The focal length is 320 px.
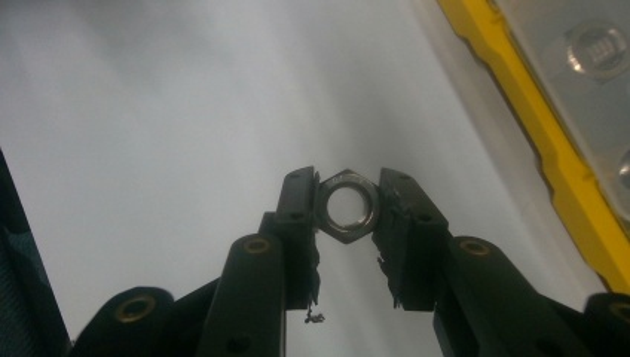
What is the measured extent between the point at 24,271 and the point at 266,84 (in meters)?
0.24

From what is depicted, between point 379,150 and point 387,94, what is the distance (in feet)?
0.14

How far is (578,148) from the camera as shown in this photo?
20.7 centimetres

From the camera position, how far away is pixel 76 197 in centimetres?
21.4

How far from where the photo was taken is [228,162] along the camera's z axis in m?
0.22

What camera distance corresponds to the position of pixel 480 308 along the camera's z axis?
0.181 feet

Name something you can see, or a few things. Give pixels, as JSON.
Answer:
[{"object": "hex nut", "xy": [349, 206]}]

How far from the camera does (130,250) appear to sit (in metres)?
0.21

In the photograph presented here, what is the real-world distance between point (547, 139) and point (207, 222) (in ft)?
0.77

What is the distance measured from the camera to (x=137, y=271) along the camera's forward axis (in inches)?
8.24

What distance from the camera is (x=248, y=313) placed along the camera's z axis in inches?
2.13

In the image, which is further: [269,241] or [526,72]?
[526,72]

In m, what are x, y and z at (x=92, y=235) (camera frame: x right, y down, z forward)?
(-0.146, 0.038, 0.211)

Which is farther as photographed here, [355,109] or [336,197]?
[355,109]

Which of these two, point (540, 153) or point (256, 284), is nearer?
point (256, 284)

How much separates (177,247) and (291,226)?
16.4 cm

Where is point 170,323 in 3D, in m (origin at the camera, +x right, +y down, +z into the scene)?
(-0.026, 0.026, 0.057)

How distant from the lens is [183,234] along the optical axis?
8.44 inches
